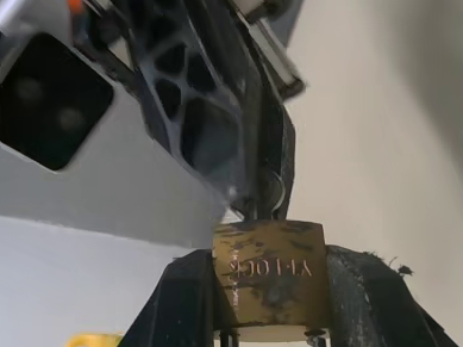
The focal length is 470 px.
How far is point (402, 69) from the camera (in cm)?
27.7
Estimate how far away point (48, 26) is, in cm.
14.5
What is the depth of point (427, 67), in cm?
25.2
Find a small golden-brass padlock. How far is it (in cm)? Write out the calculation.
Pixel: (270, 267)
Edge pixels: (221, 281), (328, 279)
Size in the image = √((328 - 221)² + (281 - 279)²) = 107 px
True size ≈ 2.1 cm
Depth = focal length · true size / size in the image = 470 · 2.1 / 107 = 9.2 cm
